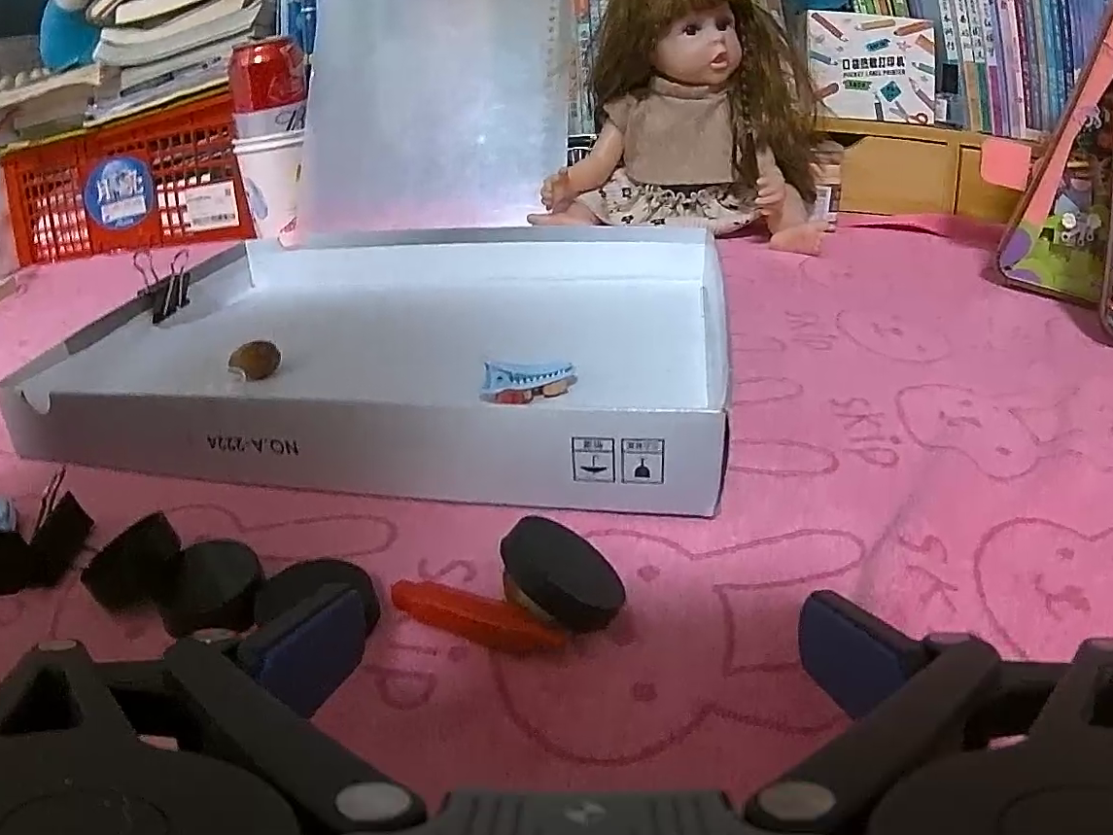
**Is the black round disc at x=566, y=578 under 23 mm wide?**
No

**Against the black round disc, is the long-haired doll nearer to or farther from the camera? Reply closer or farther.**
farther

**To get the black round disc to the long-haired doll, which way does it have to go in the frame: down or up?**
up

